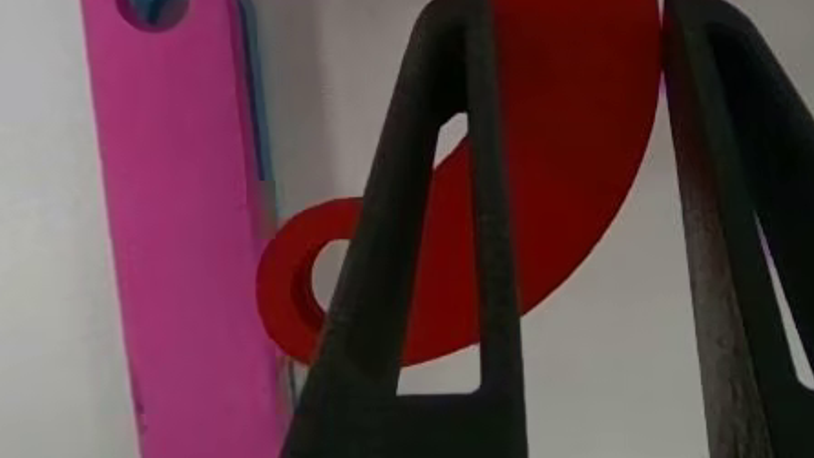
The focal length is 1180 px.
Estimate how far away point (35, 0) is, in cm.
16.1
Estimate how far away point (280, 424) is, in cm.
15.9
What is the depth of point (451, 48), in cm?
11.8
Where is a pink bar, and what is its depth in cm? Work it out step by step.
Position in the image: (165, 72)
Edges: (123, 321), (254, 304)
Size in the image = sqrt((254 - 123)^2 + (321 - 304)^2) = 132 px
True size: about 1.8 cm
Distance from the camera = focal length * true size / size in the image = 1180 * 1.8 / 132 = 16.1 cm
